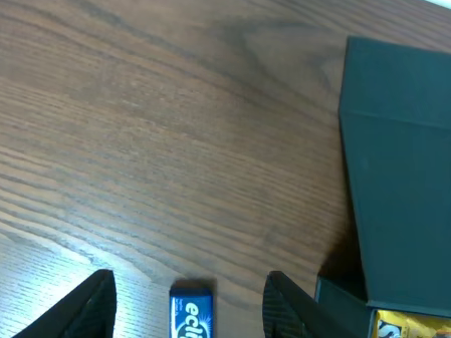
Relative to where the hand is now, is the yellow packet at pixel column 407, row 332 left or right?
right
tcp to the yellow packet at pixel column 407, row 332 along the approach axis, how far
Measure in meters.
0.105
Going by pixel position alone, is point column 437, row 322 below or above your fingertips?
below
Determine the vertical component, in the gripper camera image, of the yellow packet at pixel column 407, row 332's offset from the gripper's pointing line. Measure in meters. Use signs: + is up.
-0.157
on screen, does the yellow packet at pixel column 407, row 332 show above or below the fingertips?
below
